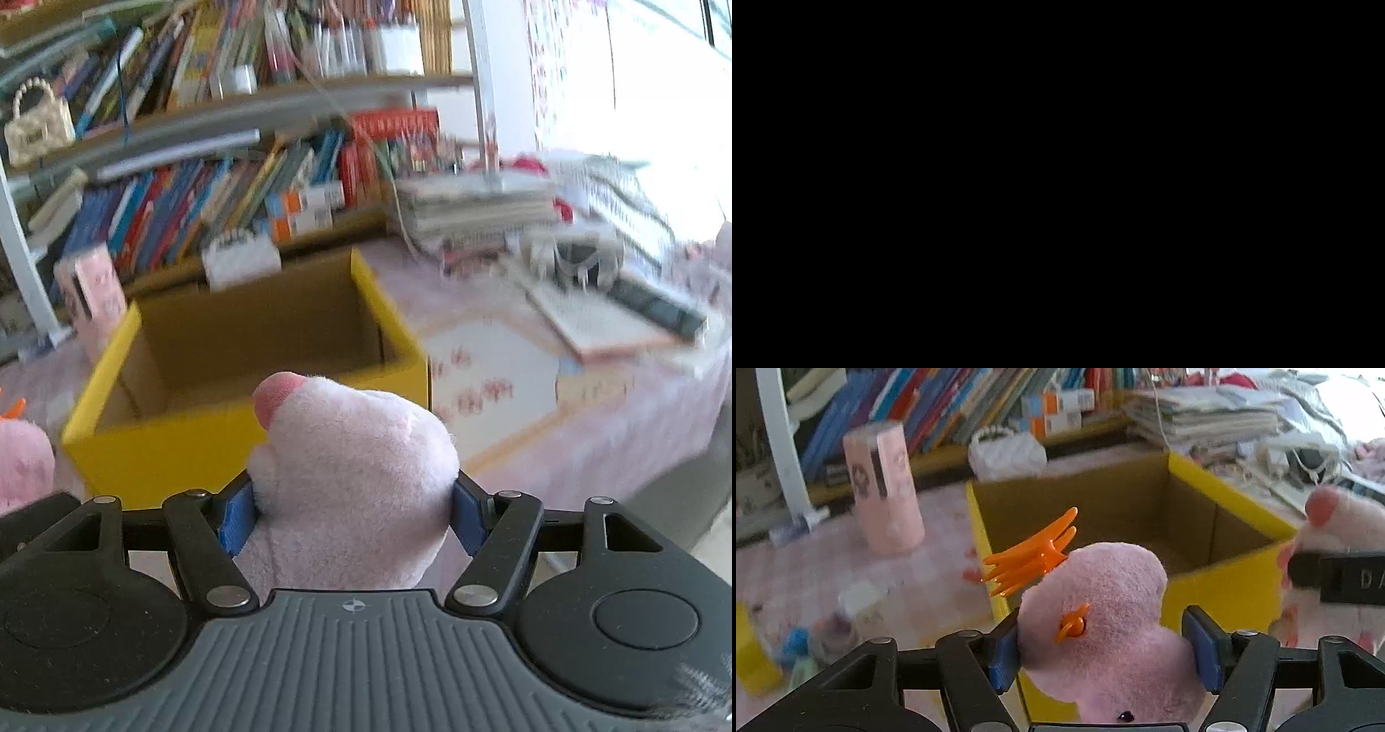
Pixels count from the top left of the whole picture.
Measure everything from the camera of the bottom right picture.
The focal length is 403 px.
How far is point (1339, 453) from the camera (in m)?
0.69
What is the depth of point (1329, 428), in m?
1.43
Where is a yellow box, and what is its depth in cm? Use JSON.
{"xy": [1222, 593], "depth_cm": 28.4}
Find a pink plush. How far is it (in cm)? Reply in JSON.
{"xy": [1104, 631], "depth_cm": 11.3}
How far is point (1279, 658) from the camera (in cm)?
8.9
